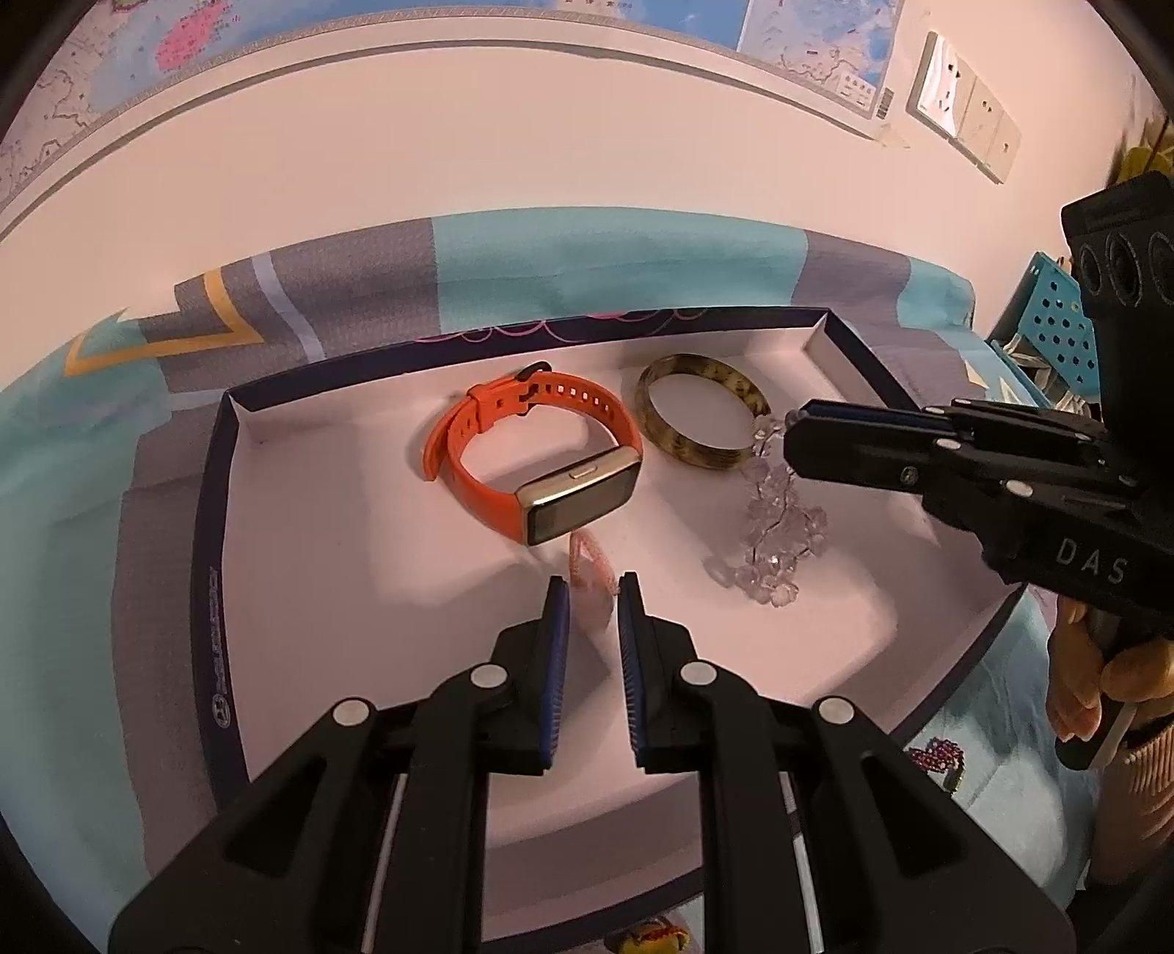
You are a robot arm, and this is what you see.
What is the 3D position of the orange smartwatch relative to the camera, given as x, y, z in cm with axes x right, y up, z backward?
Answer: (-0.4, -0.6, -13.3)
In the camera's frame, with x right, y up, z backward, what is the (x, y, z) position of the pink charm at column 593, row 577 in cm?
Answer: (0.1, -3.1, -13.2)
